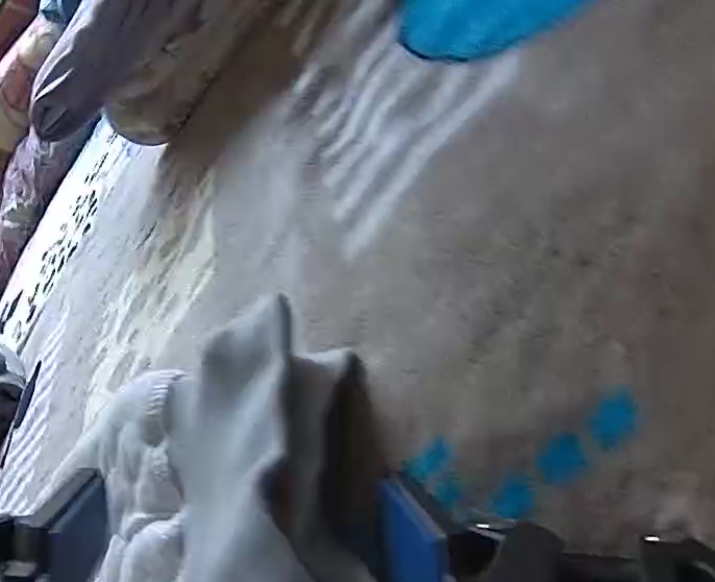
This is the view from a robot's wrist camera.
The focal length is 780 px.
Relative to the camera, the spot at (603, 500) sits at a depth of 11.7 cm.
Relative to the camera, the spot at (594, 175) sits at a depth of 15.1 cm.
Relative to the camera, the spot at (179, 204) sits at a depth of 45.9 cm.
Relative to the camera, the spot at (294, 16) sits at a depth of 41.6 cm.
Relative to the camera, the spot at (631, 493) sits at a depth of 11.3 cm.
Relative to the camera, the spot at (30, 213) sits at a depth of 134.1 cm.
